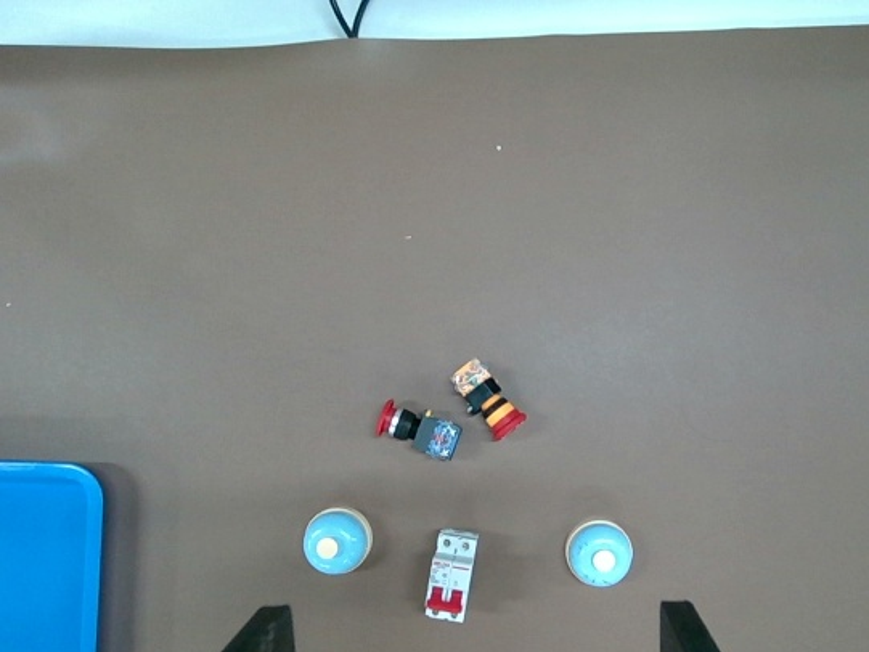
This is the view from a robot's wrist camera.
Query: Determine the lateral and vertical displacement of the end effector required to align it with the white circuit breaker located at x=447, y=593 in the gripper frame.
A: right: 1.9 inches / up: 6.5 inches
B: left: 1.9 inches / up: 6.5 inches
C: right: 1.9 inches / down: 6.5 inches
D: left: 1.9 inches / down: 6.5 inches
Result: D
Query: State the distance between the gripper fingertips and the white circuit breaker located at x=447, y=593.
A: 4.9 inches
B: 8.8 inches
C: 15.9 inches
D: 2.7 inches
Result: C
